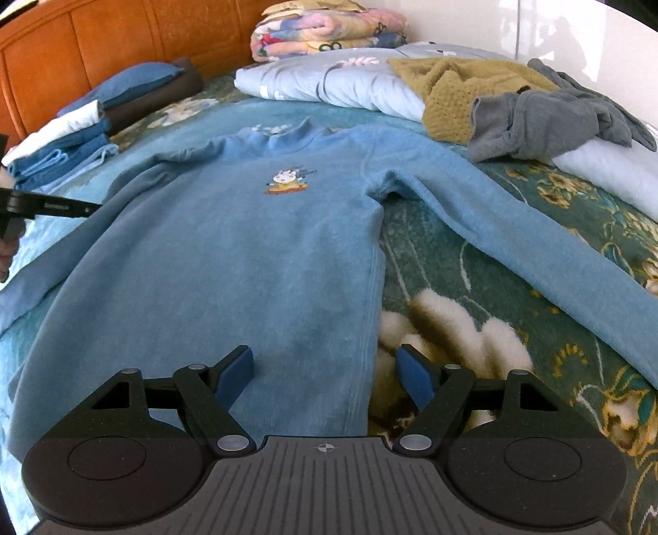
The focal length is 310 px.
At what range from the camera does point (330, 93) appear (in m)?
0.467

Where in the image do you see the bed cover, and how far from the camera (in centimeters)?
[488, 282], 18.8 centimeters

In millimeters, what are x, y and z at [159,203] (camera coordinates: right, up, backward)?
(-174, 84, -282)

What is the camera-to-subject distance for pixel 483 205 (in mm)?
233

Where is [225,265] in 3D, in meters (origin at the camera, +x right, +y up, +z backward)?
(-0.073, 0.013, -0.216)

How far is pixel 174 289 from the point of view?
0.669 feet

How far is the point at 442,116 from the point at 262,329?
0.346 m

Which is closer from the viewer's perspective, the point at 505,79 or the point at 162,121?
the point at 505,79

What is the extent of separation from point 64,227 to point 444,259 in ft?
1.505

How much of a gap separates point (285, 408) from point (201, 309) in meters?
0.091

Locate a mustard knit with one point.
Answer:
[448, 95]

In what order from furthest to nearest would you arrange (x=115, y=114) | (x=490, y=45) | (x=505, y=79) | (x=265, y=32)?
(x=490, y=45) > (x=265, y=32) > (x=115, y=114) > (x=505, y=79)

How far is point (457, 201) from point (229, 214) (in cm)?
19.7

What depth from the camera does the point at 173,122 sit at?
589 mm

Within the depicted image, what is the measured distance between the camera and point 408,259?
0.689 ft

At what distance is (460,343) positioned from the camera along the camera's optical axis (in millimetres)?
160

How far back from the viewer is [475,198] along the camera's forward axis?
0.783ft

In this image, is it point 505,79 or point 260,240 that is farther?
point 505,79

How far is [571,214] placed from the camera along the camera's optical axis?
0.234 metres

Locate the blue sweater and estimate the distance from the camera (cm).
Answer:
(255, 255), 21.8 cm

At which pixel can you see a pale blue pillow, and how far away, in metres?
[329, 82], 0.461 metres

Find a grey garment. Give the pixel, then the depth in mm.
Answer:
[547,119], 258 mm
